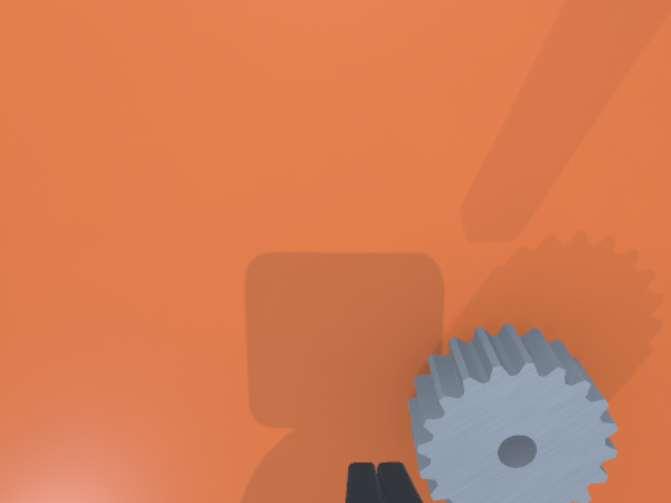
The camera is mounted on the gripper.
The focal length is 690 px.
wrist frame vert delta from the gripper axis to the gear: 1.5 centimetres up
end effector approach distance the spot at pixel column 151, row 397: 3.9 centimetres
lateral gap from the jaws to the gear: 3.3 centimetres right
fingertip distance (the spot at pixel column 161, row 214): 8.5 centimetres
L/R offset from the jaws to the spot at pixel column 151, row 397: 6.1 centimetres left
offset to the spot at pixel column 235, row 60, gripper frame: 3.3 centimetres left, then 9.9 centimetres up, then 1.1 centimetres forward
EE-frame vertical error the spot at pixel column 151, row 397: 1.1 centimetres up
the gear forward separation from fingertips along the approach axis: 1.4 centimetres
